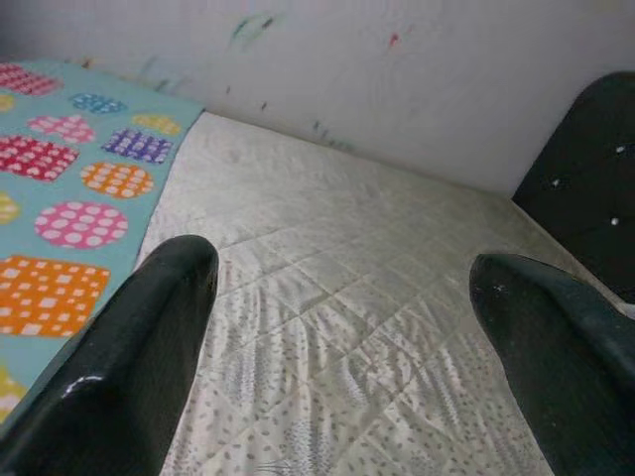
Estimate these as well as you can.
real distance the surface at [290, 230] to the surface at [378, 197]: 39 cm
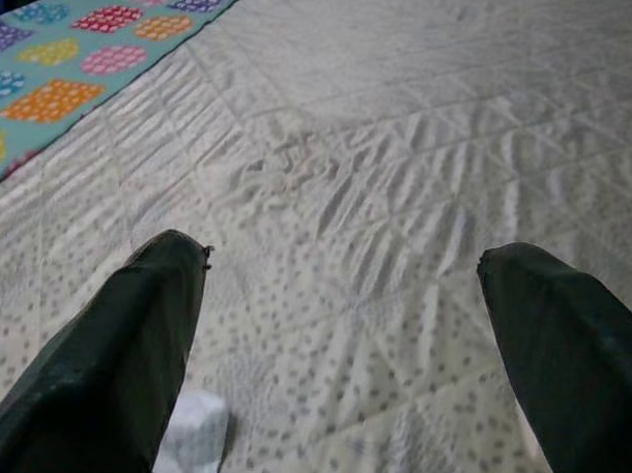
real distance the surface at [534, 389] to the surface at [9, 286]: 52 cm
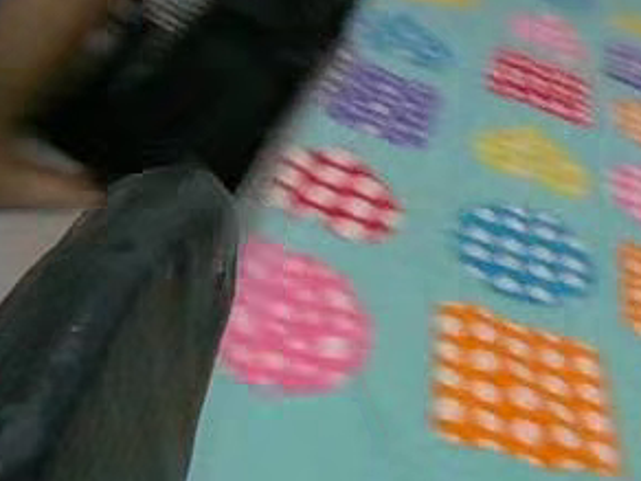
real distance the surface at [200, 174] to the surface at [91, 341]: 3 cm
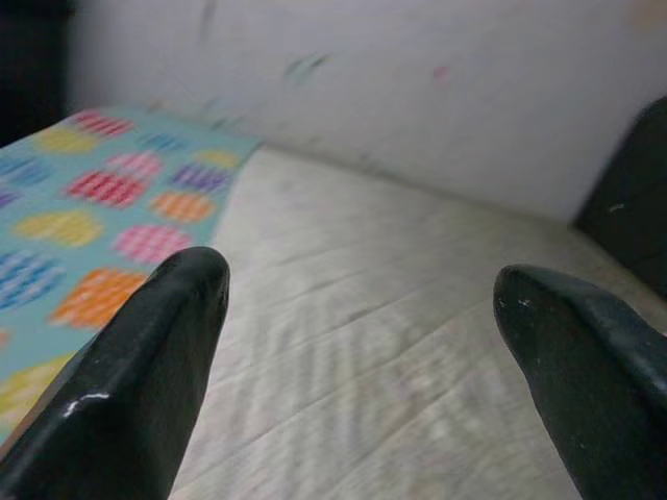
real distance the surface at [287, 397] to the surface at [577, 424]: 51 cm
